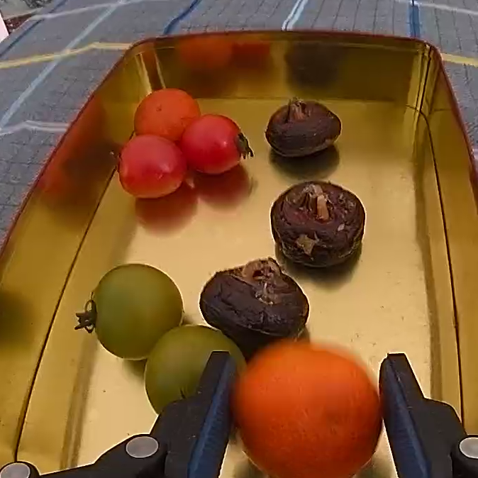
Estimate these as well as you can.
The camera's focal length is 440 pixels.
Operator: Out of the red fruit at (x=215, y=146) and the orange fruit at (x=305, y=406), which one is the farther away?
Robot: The red fruit, by depth.
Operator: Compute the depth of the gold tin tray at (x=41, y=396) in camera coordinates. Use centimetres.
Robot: 15.3 cm or so.
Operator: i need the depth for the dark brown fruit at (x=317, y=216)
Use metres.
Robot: It's 0.172 m away.
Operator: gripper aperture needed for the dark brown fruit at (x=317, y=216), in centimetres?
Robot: Looks like 3.8 cm.
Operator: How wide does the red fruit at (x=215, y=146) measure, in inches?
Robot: Just about 1.2 in.
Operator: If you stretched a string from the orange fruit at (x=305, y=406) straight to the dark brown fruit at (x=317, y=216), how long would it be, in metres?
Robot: Roughly 0.095 m in a straight line.
